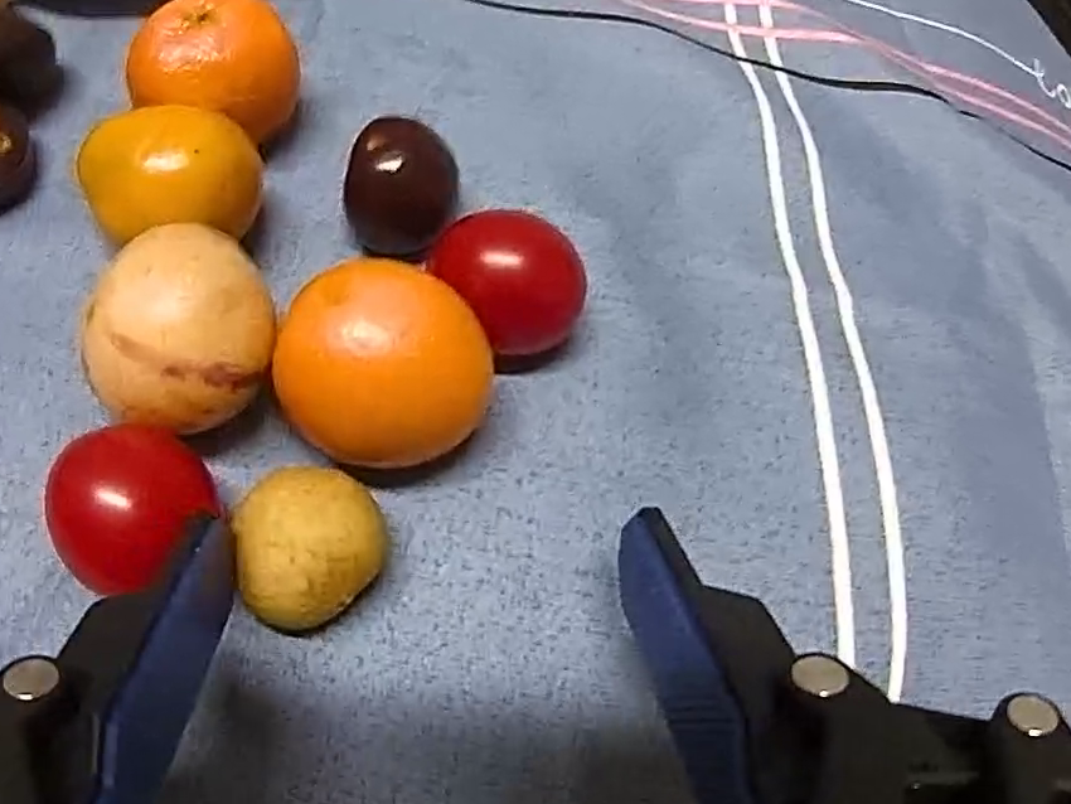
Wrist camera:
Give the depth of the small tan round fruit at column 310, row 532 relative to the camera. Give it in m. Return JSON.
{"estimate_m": 0.119}
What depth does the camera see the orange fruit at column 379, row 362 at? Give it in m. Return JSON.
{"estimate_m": 0.126}
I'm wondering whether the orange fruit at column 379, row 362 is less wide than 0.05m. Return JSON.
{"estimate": true}
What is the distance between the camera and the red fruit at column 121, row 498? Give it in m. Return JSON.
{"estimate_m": 0.115}
